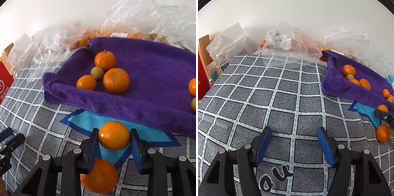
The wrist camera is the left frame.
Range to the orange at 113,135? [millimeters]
about 95 millimeters
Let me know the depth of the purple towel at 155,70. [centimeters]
about 18.2 centimeters
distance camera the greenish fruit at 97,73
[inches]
about 7.1 inches
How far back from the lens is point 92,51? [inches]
about 8.9 inches
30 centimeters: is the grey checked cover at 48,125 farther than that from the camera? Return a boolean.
false
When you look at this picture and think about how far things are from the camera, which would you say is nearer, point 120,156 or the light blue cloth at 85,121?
point 120,156
